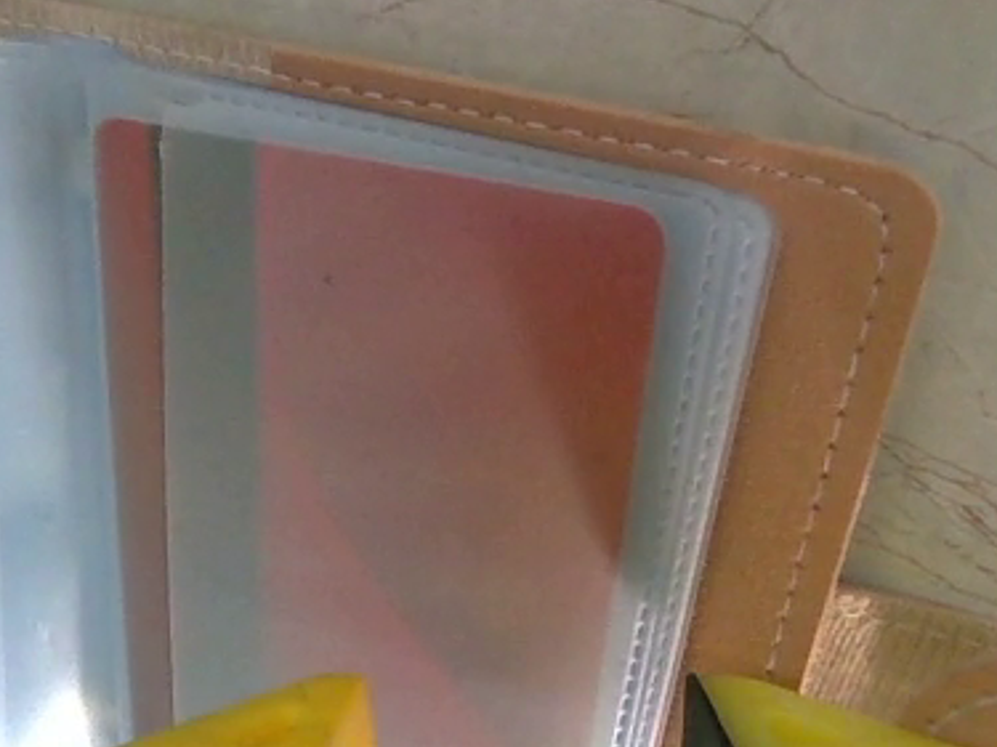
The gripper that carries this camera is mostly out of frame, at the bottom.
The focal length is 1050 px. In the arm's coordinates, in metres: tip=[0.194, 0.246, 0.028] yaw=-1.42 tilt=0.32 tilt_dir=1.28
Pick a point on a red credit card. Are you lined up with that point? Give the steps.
Red credit card: at (450, 442)
Spot straight below the gripper: (564, 652)
Error right in the picture ≈ -0.011 m
Error up in the picture ≈ 0.022 m
Picture right, in the arm's axes = (cos(yaw), sin(yaw)) = (cos(-1.42), sin(-1.42)) = (0.150, -0.989)
Picture up, in the arm's axes = (-sin(yaw), cos(yaw)) = (0.989, 0.150)
Move = error right * picture right + error up * picture up = -0.011 * (0.150, -0.989) + 0.022 * (0.989, 0.150) = (0.020, 0.014) m
Target = tip + move = (0.194, 0.246) + (0.020, 0.014) = (0.214, 0.260) m
Length of the move = sqrt(0.020^2 + 0.014^2) = 0.024 m
Lined up (within 0.02 m)? 0.024 >= 0.02, so no
